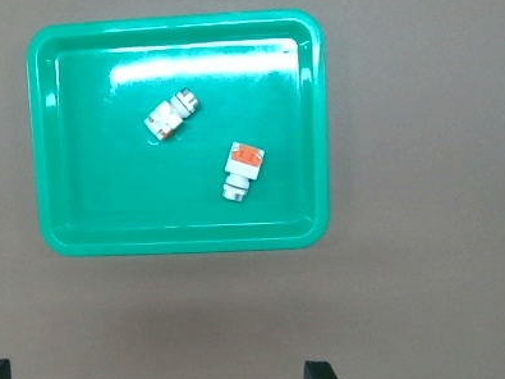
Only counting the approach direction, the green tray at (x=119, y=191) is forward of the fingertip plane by 43.2 cm.
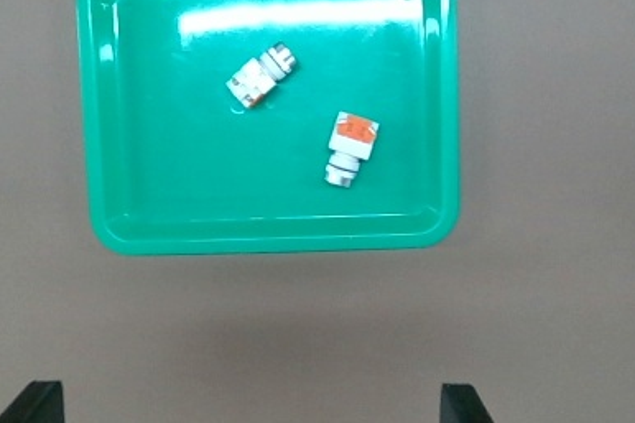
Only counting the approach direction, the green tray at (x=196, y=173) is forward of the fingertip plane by 43.5 cm.
